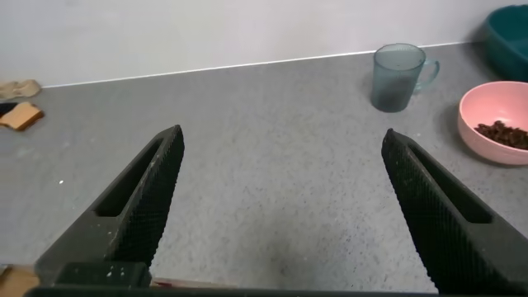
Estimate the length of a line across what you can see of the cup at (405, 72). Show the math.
Actual size ~ 12.1 cm
Edges: (403, 109), (407, 44)
Size in the image = sqrt((407 - 403)**2 + (109 - 44)**2) = 65 px
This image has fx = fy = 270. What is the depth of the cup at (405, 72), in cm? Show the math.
Depth = focal length * actual size / size in the image = 270 * 12.1 / 65 = 50.3 cm
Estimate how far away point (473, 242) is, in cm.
6.9
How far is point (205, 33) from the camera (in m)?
0.687
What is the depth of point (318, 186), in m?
0.468
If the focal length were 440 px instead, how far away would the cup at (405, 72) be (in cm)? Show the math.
Depth = focal length * actual size / size in the image = 440 * 12.1 / 65 = 81.9 cm
